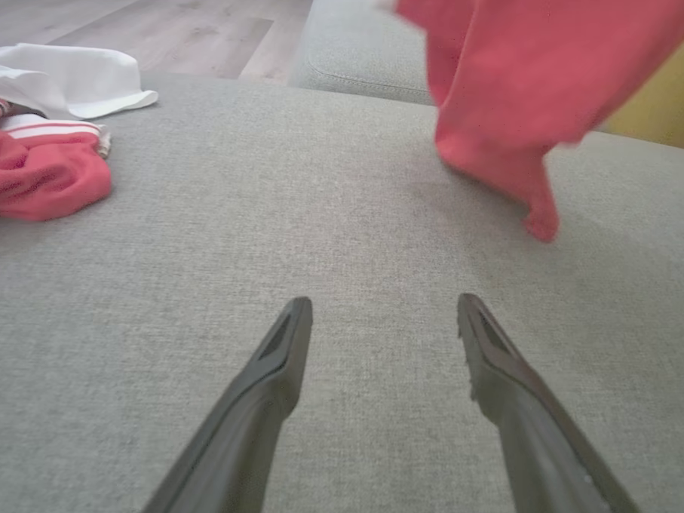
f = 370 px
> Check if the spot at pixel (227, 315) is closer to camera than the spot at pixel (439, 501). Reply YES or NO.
NO
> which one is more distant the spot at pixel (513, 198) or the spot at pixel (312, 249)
spot at pixel (513, 198)
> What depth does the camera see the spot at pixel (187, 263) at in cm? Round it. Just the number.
19
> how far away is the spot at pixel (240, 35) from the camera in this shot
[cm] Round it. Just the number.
182
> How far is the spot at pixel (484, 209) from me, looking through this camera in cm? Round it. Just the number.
24
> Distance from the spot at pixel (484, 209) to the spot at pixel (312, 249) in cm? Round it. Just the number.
12
